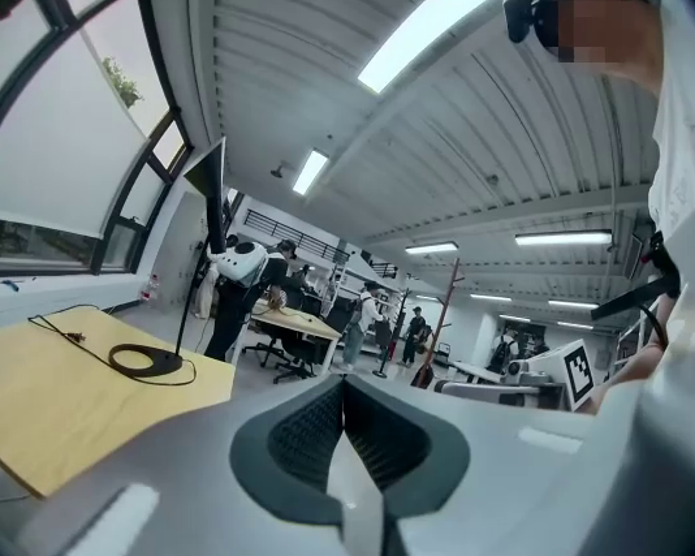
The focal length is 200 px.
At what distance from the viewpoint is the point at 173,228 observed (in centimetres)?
231.0

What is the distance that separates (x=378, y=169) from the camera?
250.8 cm

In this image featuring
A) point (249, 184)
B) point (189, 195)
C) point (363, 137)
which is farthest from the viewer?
point (249, 184)

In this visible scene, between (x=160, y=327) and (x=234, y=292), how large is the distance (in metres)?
1.53

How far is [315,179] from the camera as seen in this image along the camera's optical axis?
2.61m

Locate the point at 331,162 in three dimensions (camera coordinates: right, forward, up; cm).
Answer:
(-21.5, 248.9, 160.7)

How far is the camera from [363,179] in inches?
110.69

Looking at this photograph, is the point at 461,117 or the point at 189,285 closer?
the point at 461,117

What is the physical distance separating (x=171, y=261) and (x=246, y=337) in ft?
5.47

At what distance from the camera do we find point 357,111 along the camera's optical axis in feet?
5.47

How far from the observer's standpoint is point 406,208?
10.543ft

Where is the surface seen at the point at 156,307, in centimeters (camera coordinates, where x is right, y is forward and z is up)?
(-281.8, 218.9, -44.6)

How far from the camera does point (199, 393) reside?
15.65 inches

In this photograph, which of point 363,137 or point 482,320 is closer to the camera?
point 363,137

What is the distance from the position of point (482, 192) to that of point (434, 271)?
275.7cm

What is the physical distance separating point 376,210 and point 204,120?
3119mm

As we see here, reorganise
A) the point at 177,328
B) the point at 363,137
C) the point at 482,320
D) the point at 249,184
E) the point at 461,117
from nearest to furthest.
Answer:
the point at 461,117 → the point at 363,137 → the point at 177,328 → the point at 249,184 → the point at 482,320

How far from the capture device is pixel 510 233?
2607mm

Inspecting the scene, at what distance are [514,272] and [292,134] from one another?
4.76m

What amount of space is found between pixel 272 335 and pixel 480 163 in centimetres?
315.1

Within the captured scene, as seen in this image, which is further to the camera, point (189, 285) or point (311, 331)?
point (189, 285)

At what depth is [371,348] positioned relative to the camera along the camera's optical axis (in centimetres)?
492.5

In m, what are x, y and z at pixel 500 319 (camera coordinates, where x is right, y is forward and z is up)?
(4.222, 4.632, -1.141)
